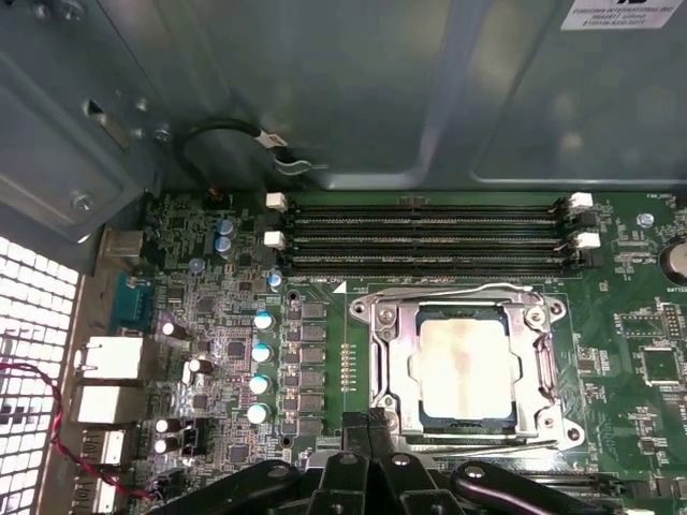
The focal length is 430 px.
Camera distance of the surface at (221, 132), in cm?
About 17.8 cm.

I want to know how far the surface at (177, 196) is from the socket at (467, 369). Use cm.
About 16.9 cm.

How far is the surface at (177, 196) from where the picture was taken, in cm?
About 22.6 cm.

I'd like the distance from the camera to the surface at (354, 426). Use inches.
About 5.7 in.

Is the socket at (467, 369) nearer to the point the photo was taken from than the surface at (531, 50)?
No.

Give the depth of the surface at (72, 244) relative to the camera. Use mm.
About 170 mm.

